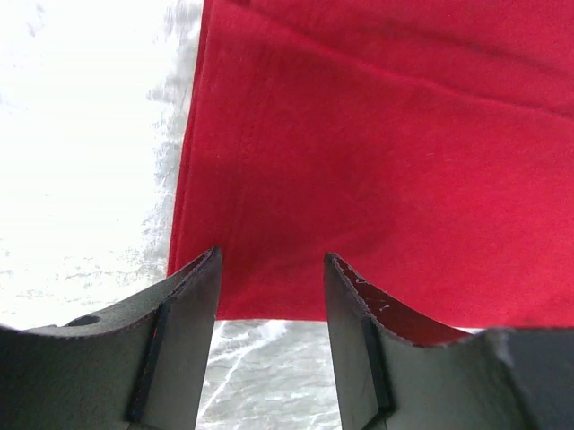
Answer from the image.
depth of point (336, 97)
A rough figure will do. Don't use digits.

Thirteen centimetres.

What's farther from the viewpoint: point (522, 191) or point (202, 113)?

Point (522, 191).

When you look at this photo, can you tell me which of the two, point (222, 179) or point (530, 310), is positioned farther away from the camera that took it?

Point (530, 310).

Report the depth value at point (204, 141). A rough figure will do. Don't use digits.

Thirteen centimetres.

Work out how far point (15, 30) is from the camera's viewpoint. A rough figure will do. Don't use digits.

Eleven centimetres.

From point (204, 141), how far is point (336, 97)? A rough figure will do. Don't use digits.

Five centimetres.

